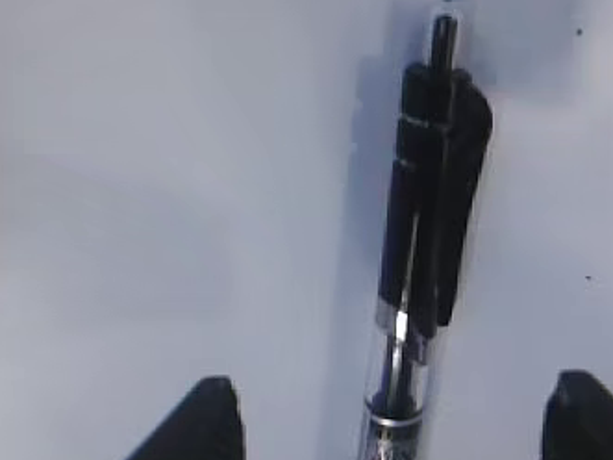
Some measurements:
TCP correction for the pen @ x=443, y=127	Right 0 inches, up 1 inch
